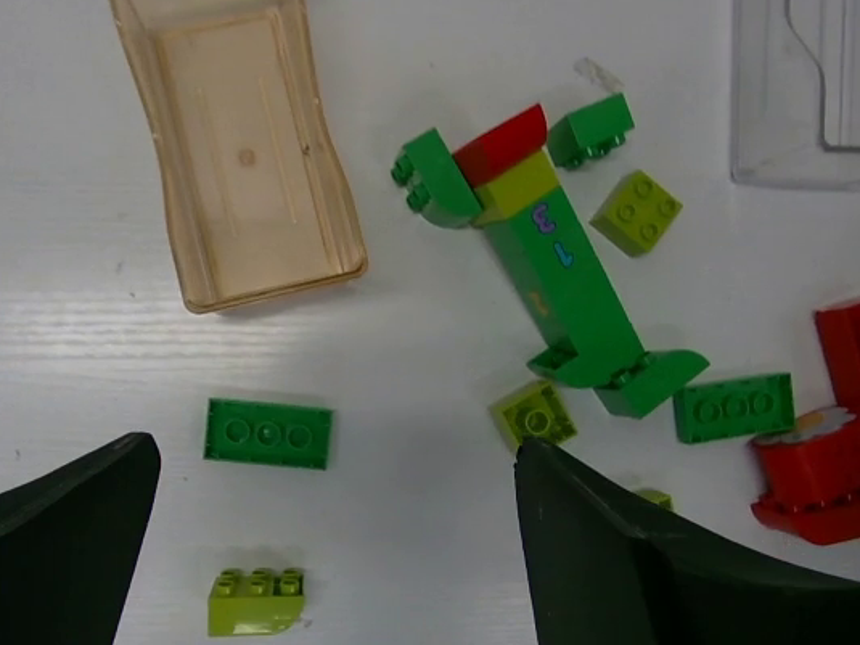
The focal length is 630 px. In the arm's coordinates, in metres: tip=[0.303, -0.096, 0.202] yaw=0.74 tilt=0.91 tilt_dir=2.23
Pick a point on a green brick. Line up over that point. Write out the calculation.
Green brick: at (246, 431)
Where the gripper would land: (301, 419)
Gap right in the picture ~ -0.029 m
Gap up in the picture ~ -0.006 m
Picture right, in the arm's axes = (cos(yaw), sin(yaw)) = (cos(0.74), sin(0.74)) = (0.738, 0.674)
Picture up, in the arm's axes = (-sin(yaw), cos(yaw)) = (-0.674, 0.738)
Move = gap right * picture right + gap up * picture up = -0.029 * (0.738, 0.674) + (-0.006) * (-0.674, 0.738) = (-0.017, -0.024) m
Target = tip + move = (0.303, -0.096) + (-0.017, -0.024) = (0.286, -0.120) m
Distance to move = sqrt((-0.017)**2 + (-0.024)**2) = 0.029 m
Lined up before the move (within 0.02 m)? 0.029 >= 0.02, so no
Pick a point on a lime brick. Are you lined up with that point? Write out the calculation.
Lime brick: at (640, 209)
Where the gripper would land: (301, 419)
Gap right in the picture ~ 0.175 m
Gap up in the picture ~ 0.112 m
Picture right, in the arm's axes = (cos(yaw), sin(yaw)) = (cos(0.74), sin(0.74)) = (0.738, 0.674)
Picture up, in the arm's axes = (-sin(yaw), cos(yaw)) = (-0.674, 0.738)
Move = gap right * picture right + gap up * picture up = 0.175 * (0.738, 0.674) + 0.112 * (-0.674, 0.738) = (0.054, 0.201) m
Target = tip + move = (0.303, -0.096) + (0.054, 0.201) = (0.357, 0.105) m
Distance to move = sqrt(0.054**2 + 0.201**2) = 0.208 m
Lined up (within 0.02 m)? 0.208 >= 0.02, so no
